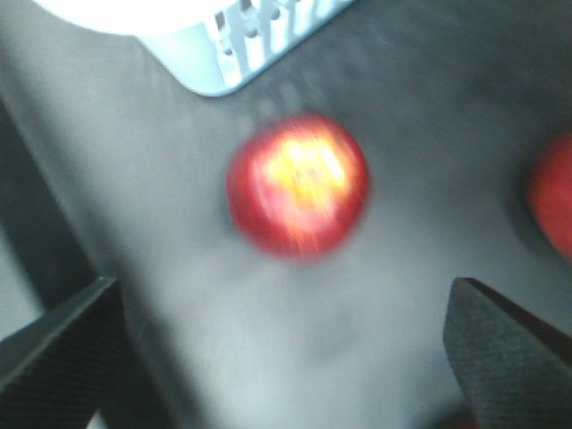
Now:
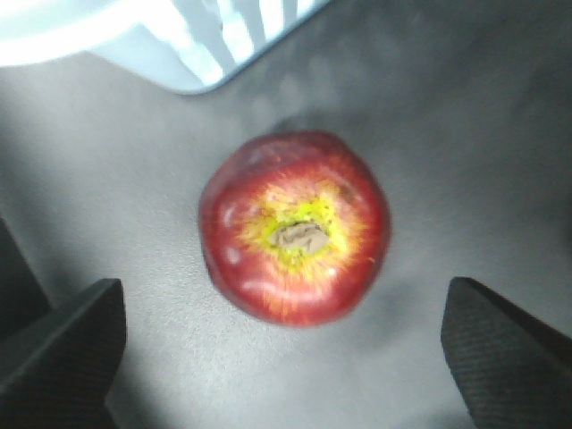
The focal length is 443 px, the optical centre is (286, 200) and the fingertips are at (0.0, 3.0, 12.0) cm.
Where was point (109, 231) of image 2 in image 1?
[148, 208]
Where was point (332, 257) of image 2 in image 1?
[333, 192]
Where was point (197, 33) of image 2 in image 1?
[232, 38]
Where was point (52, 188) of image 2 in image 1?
[98, 172]
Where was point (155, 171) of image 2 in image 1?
[185, 159]
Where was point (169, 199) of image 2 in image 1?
[196, 182]
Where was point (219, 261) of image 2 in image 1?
[251, 200]
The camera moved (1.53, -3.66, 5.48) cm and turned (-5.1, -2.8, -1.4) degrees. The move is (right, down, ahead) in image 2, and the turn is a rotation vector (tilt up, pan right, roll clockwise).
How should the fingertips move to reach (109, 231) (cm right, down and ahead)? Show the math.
Same point in image 1: (148, 208)
Lens distortion: small
Corrected for the turn = (148, 208) rotated by (5.1, 2.8, 1.4) degrees = (171, 166)
Disparity in y = 166 - 231 = -65 px
Pixels from centre = 166 - 200 = -34 px
Depth = (focal length * move down - pixels from centre * move ahead) / disparity = (443 * (-3.66) - (-34) * 5.48) / (-65) = (-1621.38 - (-186.32)) / (-65) = -1435.06 / (-65) = 22.1 cm
Right of the camera = (x - centre x) * depth / focal length = (109 - 286) * 22.1 / 443 = -8.8 cm
Down from the camera = (y - centre y) * depth / focal length = (231 - 200) * 22.1 / 443 = 1.5 cm
From the fingertips = (right, down, depth) - fingertips = (-8.8, 1.5, 22.1) - (0.0, 3.0, 12.0) = (-8.8, -1.5, 10.1) cm
If I closed now, would that point be between the fingertips? no
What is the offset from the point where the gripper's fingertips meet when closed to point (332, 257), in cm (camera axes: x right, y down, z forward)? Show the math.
Same point in image 1: (333, 192)
Lens distortion: small
Corrected for the turn = (333, 192) rotated by (5.1, 2.8, 1.4) degrees = (356, 154)
Disparity in y = 154 - 257 = -103 px
Pixels from centre = 154 - 200 = -46 px
Depth = (focal length * move down - pixels from centre * move ahead) / disparity = (443 * (-3.66) - (-46) * 5.48) / (-103) = (-1621.38 - (-252.08)) / (-103) = -1369.3 / (-103) = 13.3 cm
Right of the camera = (x - centre x) * depth / focal length = (332 - 286) * 13.3 / 443 = 1.4 cm
Down from the camera = (y - centre y) * depth / focal length = (257 - 200) * 13.3 / 443 = 1.7 cm
From the fingertips = (right, down, depth) - fingertips = (1.4, 1.7, 13.3) - (0.0, 3.0, 12.0) = (1.4, -1.3, 1.3) cm
If I closed now, would that point be between the fingertips? no
